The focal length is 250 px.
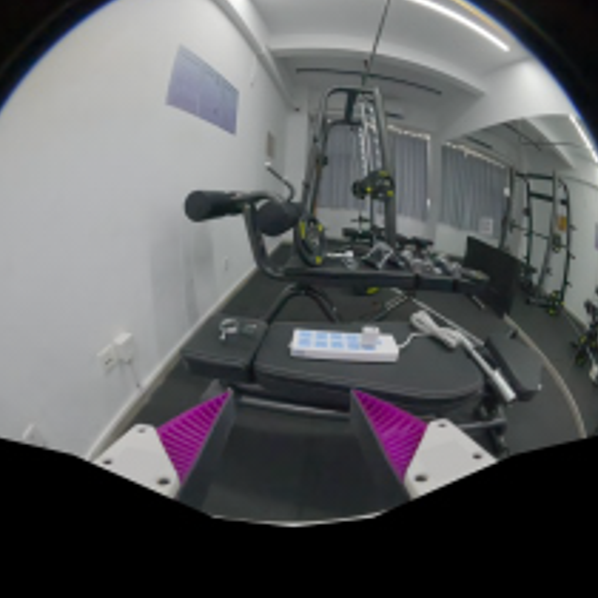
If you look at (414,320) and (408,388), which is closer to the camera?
(408,388)

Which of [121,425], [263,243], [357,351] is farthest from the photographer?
[263,243]

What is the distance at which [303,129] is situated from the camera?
3.547m

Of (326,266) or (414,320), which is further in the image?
(326,266)

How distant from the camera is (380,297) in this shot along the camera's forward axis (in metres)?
2.435

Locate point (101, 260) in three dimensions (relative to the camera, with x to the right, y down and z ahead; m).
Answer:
(-0.746, -0.148, 0.708)

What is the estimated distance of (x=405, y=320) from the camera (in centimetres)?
205.0

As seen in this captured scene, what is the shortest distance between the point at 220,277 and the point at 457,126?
4.195 m

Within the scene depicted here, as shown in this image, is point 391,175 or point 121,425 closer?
point 121,425

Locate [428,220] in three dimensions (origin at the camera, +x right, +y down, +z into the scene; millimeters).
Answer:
(2598, -1568, 4332)

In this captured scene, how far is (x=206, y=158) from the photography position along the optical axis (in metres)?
1.367

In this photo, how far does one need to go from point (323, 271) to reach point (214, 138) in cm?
124.6

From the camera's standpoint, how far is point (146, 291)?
1.032 meters

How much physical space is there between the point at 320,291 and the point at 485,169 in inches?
210.96

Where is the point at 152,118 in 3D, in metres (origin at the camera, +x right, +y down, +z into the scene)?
(-0.674, -0.845, 0.754)

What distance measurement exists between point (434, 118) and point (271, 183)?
3.594 metres

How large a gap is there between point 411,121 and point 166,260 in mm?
4806

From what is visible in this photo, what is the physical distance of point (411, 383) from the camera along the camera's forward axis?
0.567 m

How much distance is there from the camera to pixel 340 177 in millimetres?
4286

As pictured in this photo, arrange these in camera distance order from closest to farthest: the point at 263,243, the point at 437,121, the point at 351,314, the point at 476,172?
the point at 263,243, the point at 351,314, the point at 437,121, the point at 476,172

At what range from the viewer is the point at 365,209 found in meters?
4.450

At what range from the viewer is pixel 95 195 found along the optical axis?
60.2cm

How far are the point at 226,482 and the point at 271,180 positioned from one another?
131.73 inches
